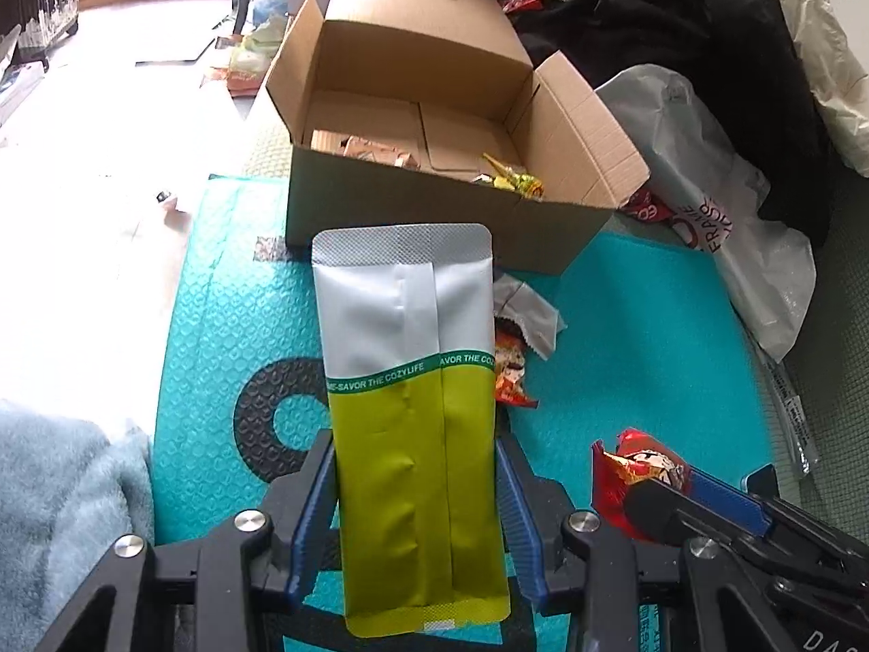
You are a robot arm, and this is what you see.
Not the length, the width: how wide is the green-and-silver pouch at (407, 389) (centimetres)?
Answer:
Approximately 4.4cm.
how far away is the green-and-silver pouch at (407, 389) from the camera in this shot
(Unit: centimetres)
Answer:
Approximately 10.9cm.
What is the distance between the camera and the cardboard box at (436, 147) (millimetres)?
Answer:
Approximately 381mm.
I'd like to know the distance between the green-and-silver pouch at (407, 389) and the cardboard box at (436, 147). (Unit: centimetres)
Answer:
Approximately 33.7cm.
